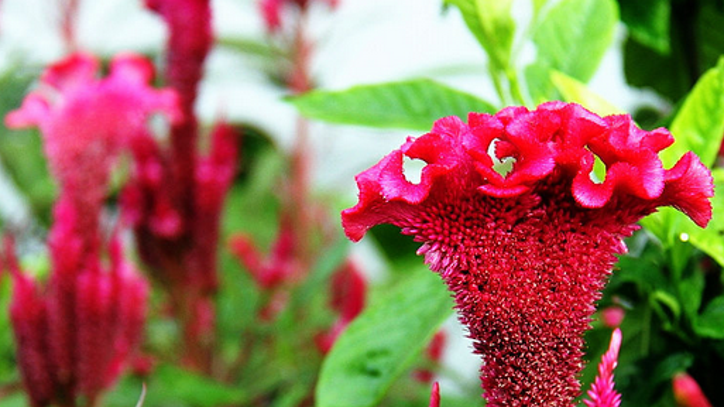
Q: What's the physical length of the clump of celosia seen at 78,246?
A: ~0.170 metres
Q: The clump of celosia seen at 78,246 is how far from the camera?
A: ~0.699 metres
